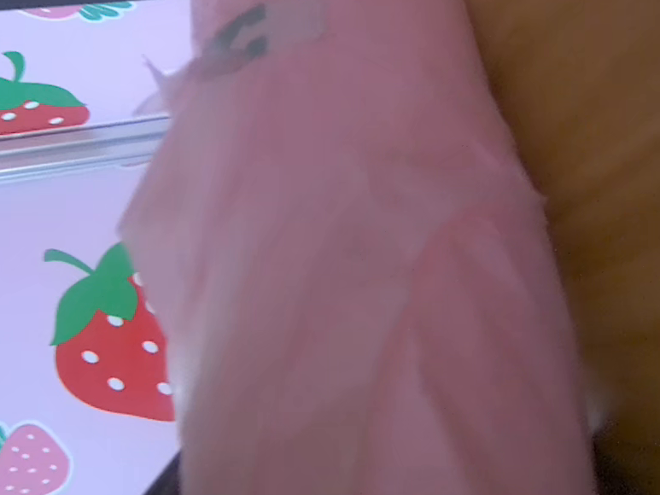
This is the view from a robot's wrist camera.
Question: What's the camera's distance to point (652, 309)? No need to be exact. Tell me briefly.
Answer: Point (652, 309) sits about 7 cm away.

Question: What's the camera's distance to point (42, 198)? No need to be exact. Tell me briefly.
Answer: Point (42, 198) sits about 65 cm away.

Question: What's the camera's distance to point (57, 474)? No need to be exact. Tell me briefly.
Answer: Point (57, 474) sits about 62 cm away.

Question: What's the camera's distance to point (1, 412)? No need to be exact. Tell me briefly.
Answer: Point (1, 412) sits about 62 cm away.

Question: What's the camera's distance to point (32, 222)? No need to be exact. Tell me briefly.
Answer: Point (32, 222) sits about 64 cm away.

